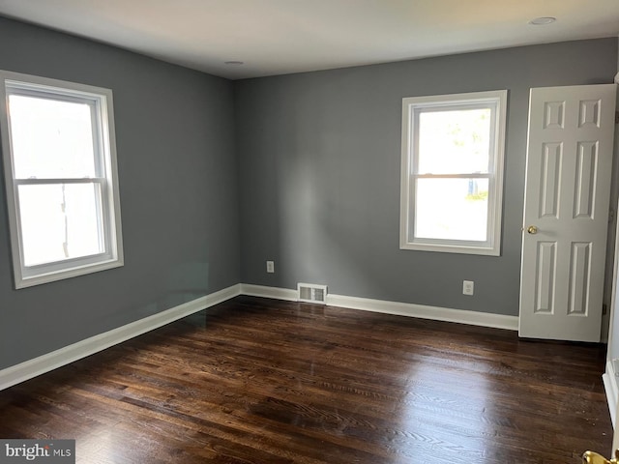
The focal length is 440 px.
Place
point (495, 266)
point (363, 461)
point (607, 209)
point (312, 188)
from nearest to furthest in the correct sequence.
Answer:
point (363, 461), point (607, 209), point (495, 266), point (312, 188)

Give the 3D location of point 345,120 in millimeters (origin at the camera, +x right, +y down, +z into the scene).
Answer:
(366, -1127, 4422)

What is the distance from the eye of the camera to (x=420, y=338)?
3744 millimetres

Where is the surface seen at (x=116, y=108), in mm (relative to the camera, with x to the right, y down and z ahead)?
(-1586, -1014, 3602)

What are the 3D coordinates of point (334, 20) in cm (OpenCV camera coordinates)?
(17, -144, 299)

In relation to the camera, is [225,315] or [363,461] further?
[225,315]

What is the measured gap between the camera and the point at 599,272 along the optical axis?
3422 mm

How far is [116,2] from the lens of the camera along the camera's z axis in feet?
8.55

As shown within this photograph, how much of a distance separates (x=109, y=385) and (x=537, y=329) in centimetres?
331

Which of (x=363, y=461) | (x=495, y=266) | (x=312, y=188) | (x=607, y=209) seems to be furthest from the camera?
(x=312, y=188)

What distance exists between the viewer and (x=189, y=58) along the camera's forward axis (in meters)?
3.93

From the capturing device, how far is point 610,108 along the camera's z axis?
326cm

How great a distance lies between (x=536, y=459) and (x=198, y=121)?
155 inches

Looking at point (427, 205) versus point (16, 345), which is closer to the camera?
point (16, 345)

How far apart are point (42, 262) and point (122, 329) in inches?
35.4

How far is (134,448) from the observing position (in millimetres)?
2281

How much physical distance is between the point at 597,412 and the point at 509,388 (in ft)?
1.59

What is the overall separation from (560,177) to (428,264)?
1.35m

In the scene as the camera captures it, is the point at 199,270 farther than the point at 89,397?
Yes

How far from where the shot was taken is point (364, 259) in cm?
450

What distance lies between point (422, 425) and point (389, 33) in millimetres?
2703

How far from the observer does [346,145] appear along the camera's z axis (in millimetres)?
4449

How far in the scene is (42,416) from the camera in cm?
259
